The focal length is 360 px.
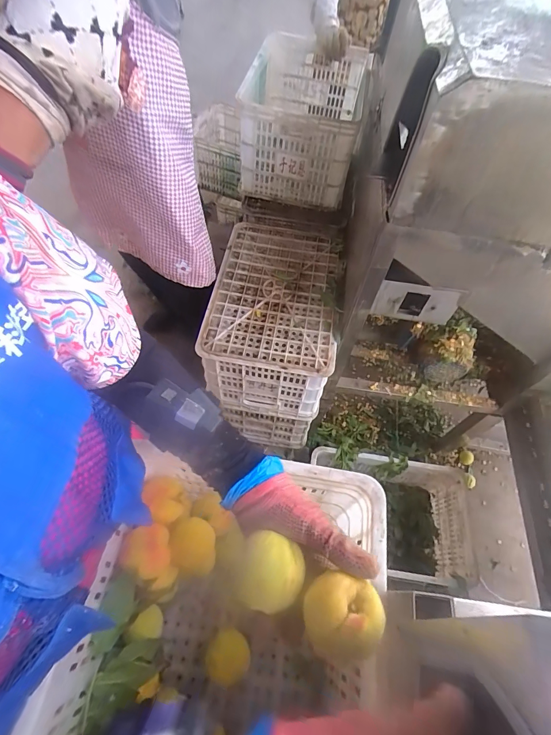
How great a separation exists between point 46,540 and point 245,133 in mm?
1199

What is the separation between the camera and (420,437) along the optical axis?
156.1cm

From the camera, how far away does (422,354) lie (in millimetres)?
1118

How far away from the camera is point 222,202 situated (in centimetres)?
201.2

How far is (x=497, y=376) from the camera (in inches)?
45.80

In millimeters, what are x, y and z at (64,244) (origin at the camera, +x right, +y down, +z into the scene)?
(-151, -88, 259)

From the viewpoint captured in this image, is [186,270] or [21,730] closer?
[21,730]

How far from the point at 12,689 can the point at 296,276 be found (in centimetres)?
96.1

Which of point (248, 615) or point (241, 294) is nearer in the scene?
point (248, 615)

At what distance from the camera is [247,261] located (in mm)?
1077

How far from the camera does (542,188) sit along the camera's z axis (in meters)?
0.59

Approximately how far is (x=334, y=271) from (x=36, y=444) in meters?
0.94

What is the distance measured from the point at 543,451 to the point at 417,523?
0.49 meters

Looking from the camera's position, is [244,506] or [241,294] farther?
[241,294]

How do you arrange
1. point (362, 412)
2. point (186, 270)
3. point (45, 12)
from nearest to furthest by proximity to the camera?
1. point (45, 12)
2. point (186, 270)
3. point (362, 412)

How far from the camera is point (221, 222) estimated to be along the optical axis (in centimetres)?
200.1

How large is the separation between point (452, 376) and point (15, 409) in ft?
3.85

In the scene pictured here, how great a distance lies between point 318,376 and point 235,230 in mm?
559

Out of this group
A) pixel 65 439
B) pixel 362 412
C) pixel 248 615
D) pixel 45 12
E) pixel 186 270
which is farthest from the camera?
pixel 362 412

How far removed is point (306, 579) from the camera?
1.009ft

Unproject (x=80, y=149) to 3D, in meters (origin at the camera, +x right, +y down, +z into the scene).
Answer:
(-0.412, -0.460, 0.766)

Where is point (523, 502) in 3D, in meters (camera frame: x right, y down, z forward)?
(0.832, 0.454, 1.215)

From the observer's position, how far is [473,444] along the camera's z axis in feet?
4.98
